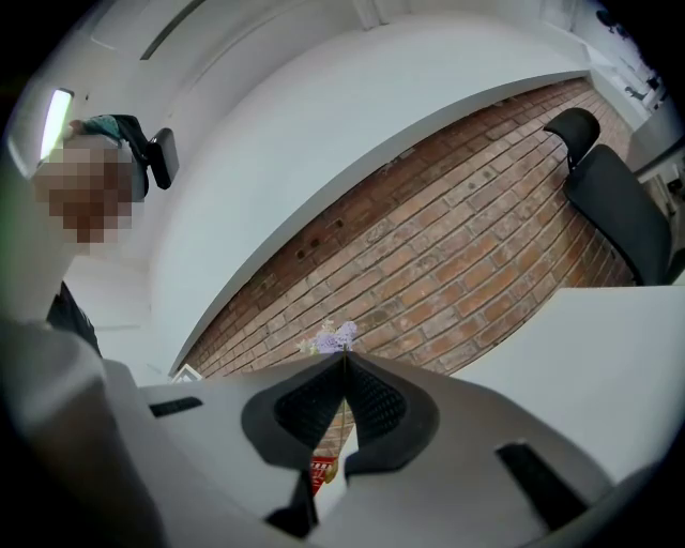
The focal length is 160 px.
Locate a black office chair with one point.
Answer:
[614, 193]

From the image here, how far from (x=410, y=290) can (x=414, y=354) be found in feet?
0.672

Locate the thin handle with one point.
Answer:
[344,402]

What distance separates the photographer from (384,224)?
52.3cm

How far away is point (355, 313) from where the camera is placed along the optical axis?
1.762 feet

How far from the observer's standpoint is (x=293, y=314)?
63.2 cm

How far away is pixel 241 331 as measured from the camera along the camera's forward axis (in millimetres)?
753

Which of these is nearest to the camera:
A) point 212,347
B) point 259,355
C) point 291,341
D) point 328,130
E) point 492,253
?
point 492,253

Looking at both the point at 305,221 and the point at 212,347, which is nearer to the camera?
the point at 305,221

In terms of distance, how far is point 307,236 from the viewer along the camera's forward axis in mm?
631

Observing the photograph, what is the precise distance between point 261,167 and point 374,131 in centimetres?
47.8

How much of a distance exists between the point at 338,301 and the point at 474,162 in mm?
712

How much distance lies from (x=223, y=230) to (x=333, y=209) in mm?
527

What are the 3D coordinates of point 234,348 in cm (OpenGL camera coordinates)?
(-62.9, -42.2, -77.4)

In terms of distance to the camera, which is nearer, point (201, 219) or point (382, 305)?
point (382, 305)

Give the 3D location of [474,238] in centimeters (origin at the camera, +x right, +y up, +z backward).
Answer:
(40.2, 11.4, -41.6)

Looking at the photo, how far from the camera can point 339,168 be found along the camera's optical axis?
0.437 meters

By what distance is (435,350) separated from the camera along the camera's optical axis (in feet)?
1.422

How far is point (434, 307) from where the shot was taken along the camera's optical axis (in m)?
0.448
